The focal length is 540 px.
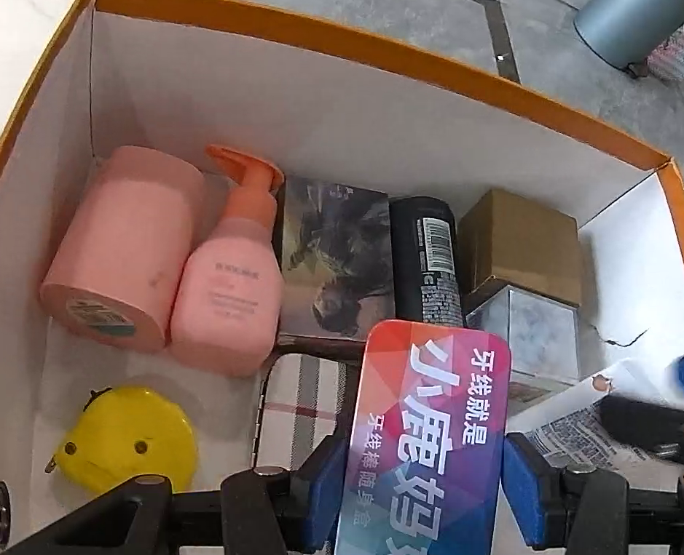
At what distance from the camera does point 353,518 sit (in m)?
0.12

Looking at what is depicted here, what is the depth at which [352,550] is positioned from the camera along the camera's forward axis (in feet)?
0.40

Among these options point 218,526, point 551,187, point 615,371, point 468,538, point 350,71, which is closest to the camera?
point 218,526

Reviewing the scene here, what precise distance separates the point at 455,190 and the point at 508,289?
0.07 meters

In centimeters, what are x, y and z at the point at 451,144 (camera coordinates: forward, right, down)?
(25.0, 5.1, -6.4)

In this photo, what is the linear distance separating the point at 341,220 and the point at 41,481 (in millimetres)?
171

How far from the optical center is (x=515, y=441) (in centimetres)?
13.0

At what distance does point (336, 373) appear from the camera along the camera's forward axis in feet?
0.72

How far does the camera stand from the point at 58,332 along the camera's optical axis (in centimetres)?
20.3

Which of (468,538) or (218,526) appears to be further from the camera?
(468,538)

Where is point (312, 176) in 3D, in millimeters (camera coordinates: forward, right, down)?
(269, -15, -50)

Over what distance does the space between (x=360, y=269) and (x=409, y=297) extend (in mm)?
25

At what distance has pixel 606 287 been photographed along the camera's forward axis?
11.11 inches

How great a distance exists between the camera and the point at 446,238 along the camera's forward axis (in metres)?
0.26

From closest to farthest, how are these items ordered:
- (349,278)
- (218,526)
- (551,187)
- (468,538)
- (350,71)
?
(218,526), (468,538), (350,71), (349,278), (551,187)

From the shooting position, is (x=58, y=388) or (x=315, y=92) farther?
(x=315, y=92)

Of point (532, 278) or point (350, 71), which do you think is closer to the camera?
point (350, 71)

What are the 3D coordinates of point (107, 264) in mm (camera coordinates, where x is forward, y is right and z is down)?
(174, -80, -6)

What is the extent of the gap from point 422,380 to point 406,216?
0.13 m

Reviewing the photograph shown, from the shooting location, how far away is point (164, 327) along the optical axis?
0.19 metres

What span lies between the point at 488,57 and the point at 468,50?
0.167ft

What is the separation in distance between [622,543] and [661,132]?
1.57m

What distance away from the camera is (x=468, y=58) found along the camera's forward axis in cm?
108.4
